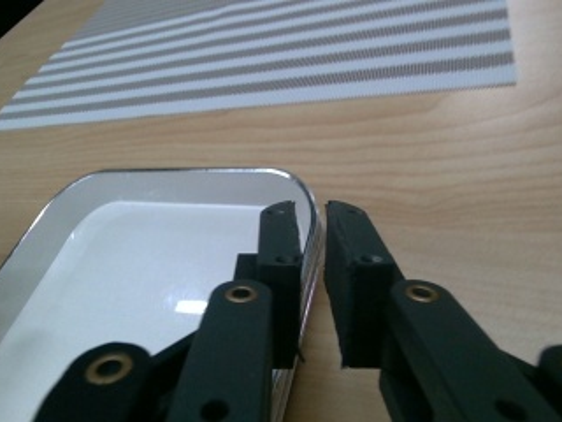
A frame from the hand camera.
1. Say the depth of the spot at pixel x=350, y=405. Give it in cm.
12.7 centimetres
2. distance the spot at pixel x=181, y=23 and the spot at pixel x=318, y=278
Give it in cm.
31.9 centimetres
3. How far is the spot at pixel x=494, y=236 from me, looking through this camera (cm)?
14.7 centimetres
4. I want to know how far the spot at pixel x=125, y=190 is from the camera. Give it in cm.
20.7 centimetres
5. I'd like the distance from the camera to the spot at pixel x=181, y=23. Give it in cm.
37.0 centimetres
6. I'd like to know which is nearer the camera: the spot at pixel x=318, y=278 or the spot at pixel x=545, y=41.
the spot at pixel x=318, y=278
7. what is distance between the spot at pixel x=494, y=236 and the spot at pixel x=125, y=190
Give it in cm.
17.9 centimetres
